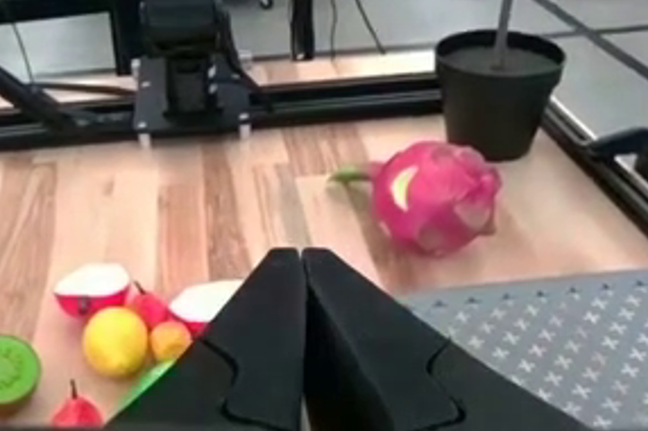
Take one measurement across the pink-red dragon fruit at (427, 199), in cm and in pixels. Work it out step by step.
True size ≈ 9.6 cm
Edge pixels: (377, 218), (498, 174)
Apparent size = √((498 - 377)² + (218 - 174)²) = 129 px
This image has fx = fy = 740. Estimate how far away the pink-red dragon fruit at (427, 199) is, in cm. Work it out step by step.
Distance = focal length × true size / apparent size = 740 × 9.6 / 129 = 55.1 cm
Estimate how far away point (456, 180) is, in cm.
53.2
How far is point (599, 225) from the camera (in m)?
0.611
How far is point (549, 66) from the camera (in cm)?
67.3
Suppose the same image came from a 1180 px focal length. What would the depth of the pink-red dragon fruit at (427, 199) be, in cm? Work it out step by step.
Distance = focal length × true size / apparent size = 1180 × 9.6 / 129 = 87.8 cm
